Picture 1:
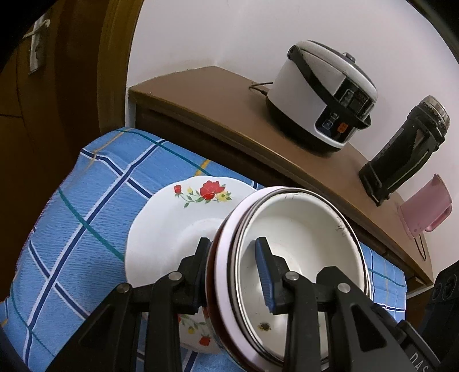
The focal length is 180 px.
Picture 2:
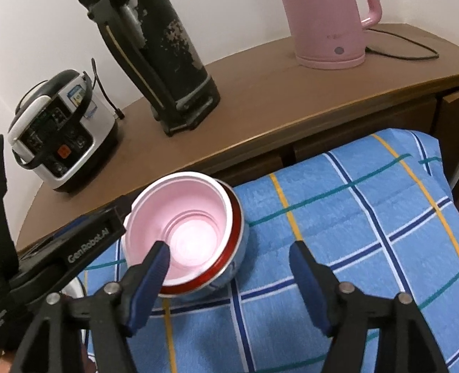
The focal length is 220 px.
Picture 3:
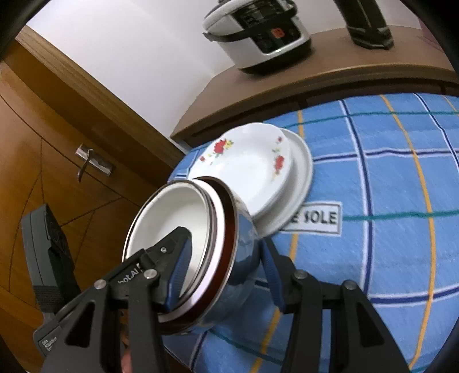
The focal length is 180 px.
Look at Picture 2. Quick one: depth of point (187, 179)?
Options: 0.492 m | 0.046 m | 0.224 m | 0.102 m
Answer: 0.224 m
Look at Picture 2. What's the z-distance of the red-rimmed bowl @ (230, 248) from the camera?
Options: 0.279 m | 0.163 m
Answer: 0.163 m
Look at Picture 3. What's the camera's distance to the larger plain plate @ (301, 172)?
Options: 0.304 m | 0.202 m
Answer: 0.202 m
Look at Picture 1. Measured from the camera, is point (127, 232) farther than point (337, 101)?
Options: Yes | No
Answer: No
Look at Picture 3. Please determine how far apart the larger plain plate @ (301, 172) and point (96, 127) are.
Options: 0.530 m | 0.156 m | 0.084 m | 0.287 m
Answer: 0.530 m
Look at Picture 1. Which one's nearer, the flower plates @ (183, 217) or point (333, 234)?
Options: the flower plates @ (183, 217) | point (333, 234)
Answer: point (333, 234)
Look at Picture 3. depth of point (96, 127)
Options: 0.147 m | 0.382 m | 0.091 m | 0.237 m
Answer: 0.382 m
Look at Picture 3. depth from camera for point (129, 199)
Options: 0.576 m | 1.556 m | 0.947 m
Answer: 0.576 m
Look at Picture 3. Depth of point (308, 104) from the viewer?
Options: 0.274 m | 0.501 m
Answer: 0.274 m
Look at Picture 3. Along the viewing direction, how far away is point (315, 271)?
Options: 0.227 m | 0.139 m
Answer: 0.139 m
